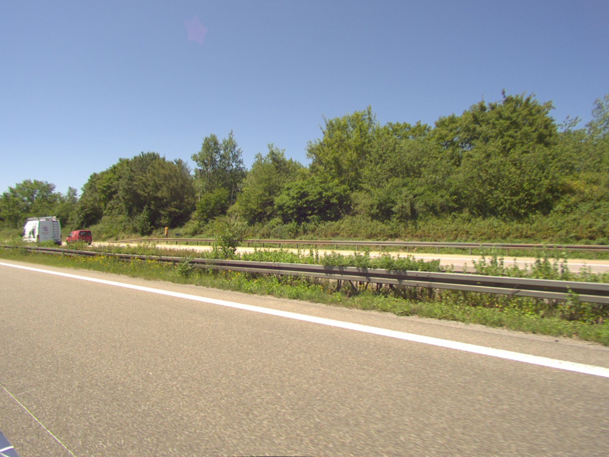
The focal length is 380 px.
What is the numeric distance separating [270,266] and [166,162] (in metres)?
51.5

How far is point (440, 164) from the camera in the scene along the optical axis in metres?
32.5

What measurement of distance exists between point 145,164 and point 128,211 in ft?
25.9

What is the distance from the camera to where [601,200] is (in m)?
26.0

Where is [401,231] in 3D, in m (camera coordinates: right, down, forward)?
(7.96, 0.27, 32.06)

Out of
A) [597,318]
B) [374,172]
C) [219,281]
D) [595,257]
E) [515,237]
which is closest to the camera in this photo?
[597,318]

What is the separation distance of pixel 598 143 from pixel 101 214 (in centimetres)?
6904

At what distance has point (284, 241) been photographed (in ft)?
126

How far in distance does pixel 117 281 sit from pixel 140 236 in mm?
48526

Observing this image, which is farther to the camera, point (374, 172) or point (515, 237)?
point (374, 172)

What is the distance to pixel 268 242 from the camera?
3468 cm

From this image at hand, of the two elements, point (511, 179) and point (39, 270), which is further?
point (511, 179)

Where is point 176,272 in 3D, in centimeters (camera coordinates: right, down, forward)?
(-411, 137, 1186)

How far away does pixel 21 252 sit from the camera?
22125 millimetres

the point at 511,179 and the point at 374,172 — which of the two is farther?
the point at 374,172

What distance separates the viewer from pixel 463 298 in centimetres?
723

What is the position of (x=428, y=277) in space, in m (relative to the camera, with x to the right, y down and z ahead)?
(2.39, 0.92, 7.60)

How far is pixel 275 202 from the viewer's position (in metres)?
40.9

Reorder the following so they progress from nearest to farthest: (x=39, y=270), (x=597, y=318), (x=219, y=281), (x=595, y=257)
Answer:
(x=597, y=318) → (x=219, y=281) → (x=39, y=270) → (x=595, y=257)

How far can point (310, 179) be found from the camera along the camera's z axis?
4288 centimetres

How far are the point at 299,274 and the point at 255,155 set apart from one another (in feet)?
137

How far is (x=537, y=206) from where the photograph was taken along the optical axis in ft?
91.7

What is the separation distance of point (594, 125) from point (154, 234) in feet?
166
